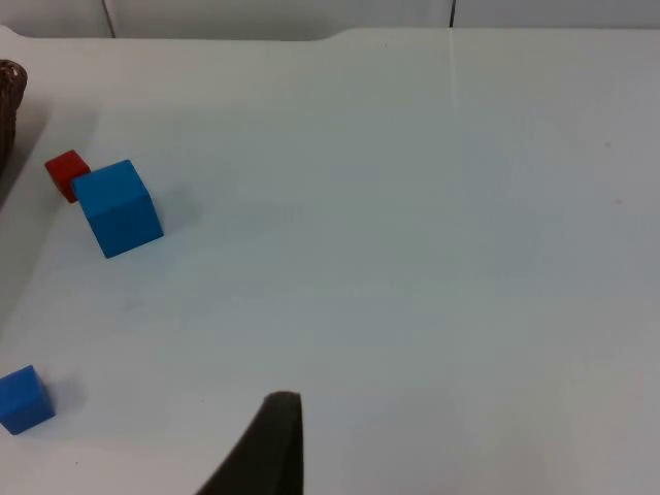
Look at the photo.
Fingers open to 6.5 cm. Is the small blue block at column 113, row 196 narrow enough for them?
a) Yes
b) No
a)
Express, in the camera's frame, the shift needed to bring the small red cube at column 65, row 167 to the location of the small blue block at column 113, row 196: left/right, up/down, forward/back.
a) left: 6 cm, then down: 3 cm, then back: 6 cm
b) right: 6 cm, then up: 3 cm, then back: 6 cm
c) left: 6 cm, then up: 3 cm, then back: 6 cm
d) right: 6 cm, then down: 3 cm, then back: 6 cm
d)
